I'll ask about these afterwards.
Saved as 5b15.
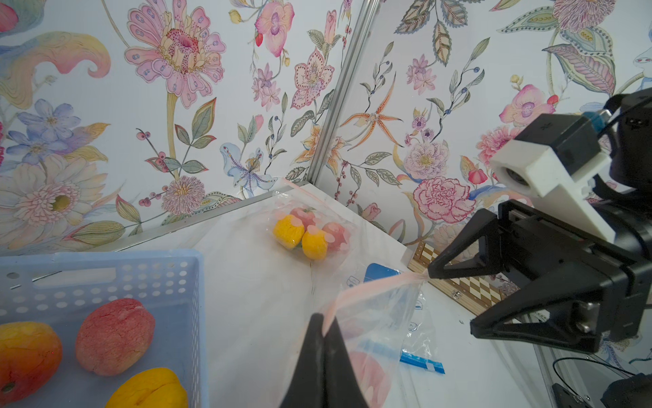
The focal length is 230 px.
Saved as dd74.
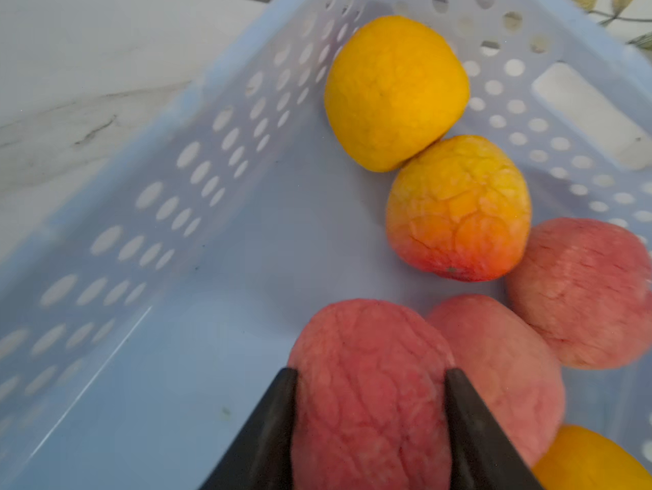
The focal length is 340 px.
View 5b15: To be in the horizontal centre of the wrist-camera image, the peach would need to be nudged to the right.
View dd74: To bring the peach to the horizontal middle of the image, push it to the left.
